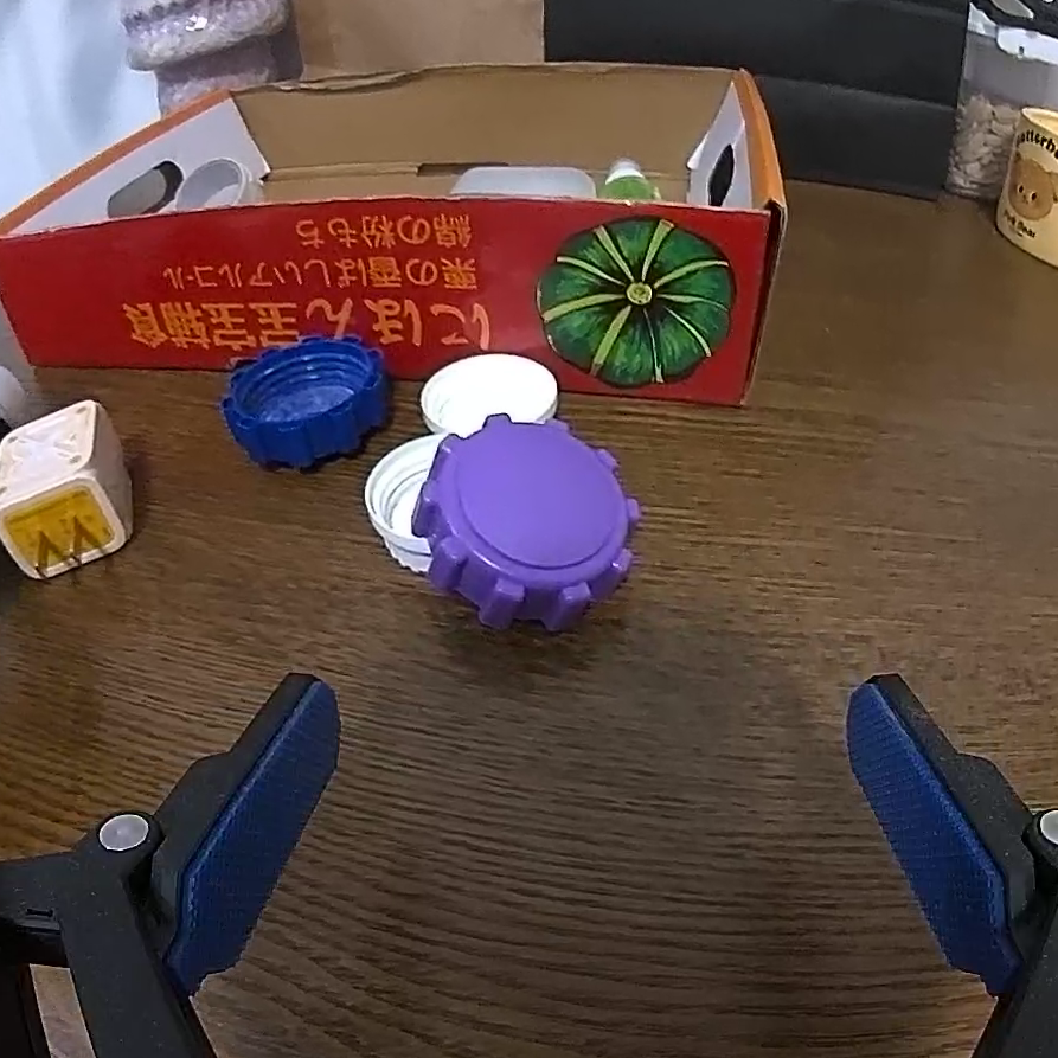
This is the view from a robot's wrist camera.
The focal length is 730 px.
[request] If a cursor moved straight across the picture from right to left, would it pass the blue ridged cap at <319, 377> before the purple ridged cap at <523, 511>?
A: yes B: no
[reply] B
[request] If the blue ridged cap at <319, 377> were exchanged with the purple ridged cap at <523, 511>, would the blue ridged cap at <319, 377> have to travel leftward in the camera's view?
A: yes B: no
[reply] B
